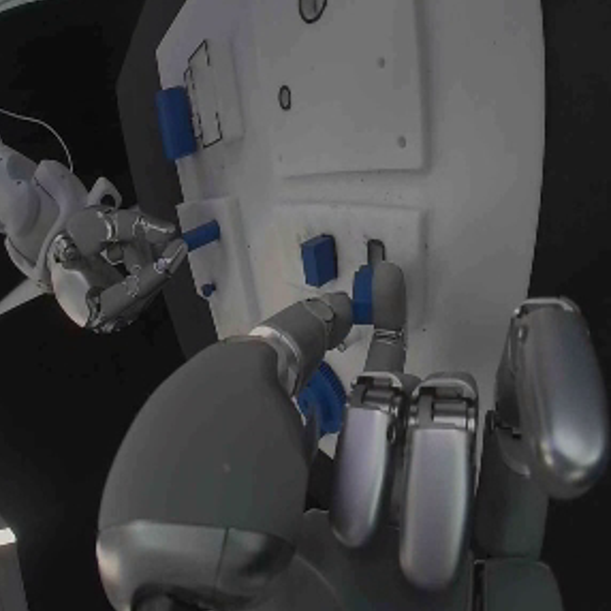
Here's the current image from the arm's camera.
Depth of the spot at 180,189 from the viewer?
0.388 m
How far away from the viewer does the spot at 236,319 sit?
0.319 m
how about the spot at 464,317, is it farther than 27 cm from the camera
nope
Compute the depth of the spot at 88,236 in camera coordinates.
0.233 m
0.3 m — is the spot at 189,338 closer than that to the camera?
nope
